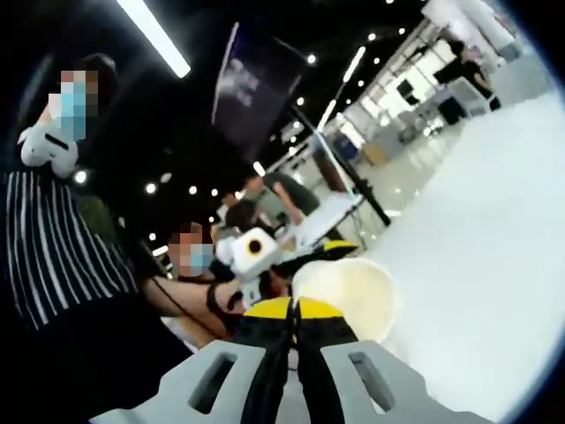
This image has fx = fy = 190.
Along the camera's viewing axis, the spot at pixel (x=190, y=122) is 229.6 centimeters out.
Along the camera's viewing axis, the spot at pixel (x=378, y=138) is 445.7 centimeters out.
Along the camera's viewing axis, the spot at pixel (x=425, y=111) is 346.1 centimeters out.
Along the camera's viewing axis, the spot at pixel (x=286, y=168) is 533.6 centimeters out.
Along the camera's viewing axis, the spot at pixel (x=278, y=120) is 60.5 centimeters out.
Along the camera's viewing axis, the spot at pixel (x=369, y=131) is 450.3 centimeters out.
